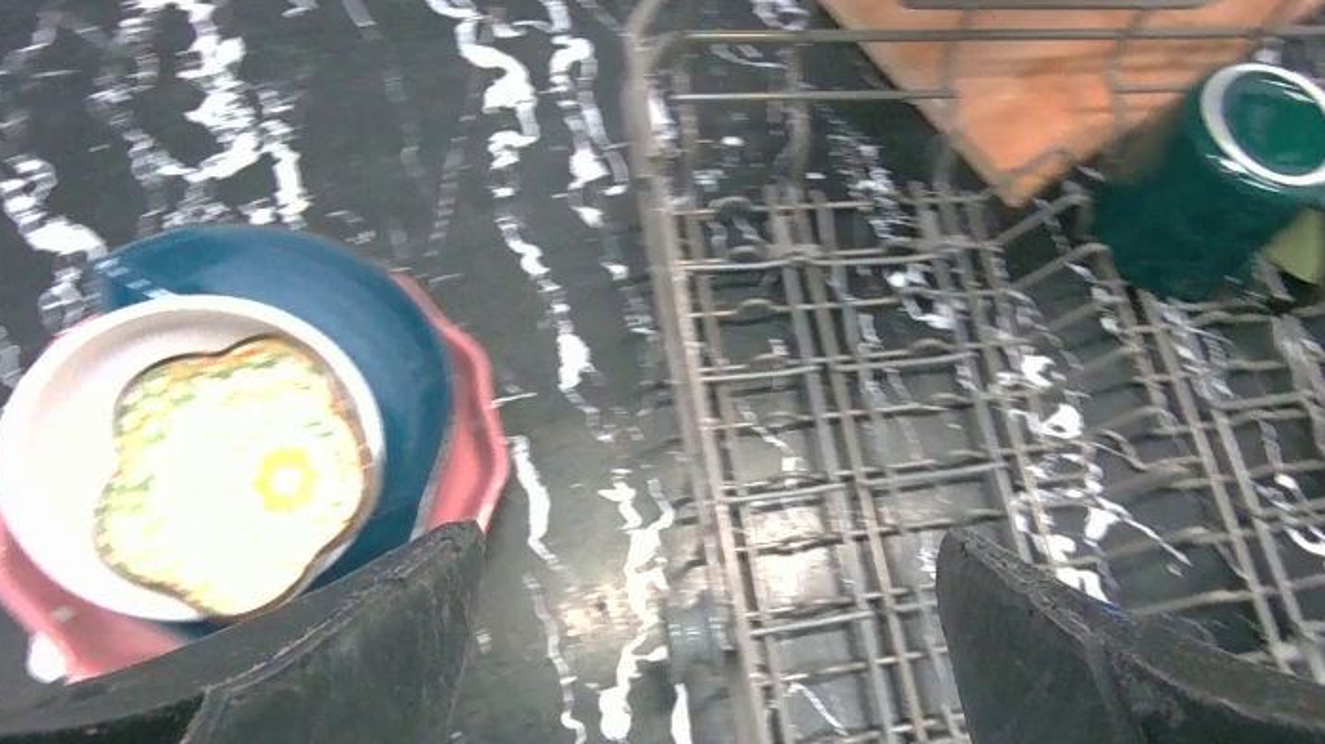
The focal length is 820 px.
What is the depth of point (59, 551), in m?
0.263
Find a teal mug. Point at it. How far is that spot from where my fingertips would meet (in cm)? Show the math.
Where the fingertips would meet: pixel (706, 546), depth ≈ 14.9 cm
Teal mug: pixel (1234, 164), depth ≈ 36.5 cm
Ahead = object depth − fingertip depth = 36.5 − 14.9 = 21.6 cm
Right of the fingertips ≈ 23.4 cm
Down from the fingertips ≈ -14.6 cm
Straight-line distance = √(ahead² + right² + down²) = √(21.6² + 23.4² + (-14.6)²) = 35.0 cm
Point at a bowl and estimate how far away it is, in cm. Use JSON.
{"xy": [55, 458], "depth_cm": 26.7}
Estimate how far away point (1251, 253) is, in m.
0.406
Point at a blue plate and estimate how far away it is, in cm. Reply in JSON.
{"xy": [279, 268], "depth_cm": 33.3}
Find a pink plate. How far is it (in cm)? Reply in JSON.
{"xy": [99, 638], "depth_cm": 30.3}
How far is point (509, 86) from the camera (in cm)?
43.5
